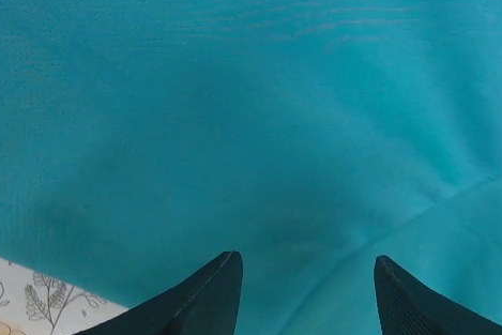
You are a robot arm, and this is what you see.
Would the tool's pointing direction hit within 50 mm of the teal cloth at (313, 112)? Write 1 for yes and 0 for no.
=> 1
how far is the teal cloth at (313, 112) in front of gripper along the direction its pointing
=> Around 1.5 in forward.
